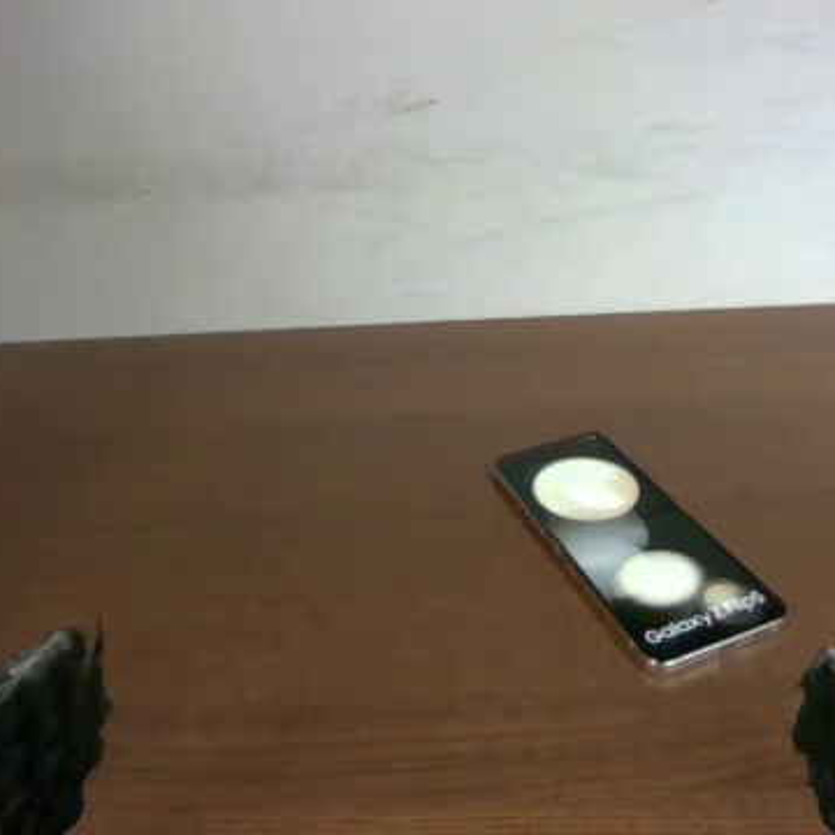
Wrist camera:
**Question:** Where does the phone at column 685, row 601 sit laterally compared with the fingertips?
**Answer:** right by 9.8 centimetres

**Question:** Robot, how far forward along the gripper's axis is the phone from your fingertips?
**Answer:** 19.8 centimetres

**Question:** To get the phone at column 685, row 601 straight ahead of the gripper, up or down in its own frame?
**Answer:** down

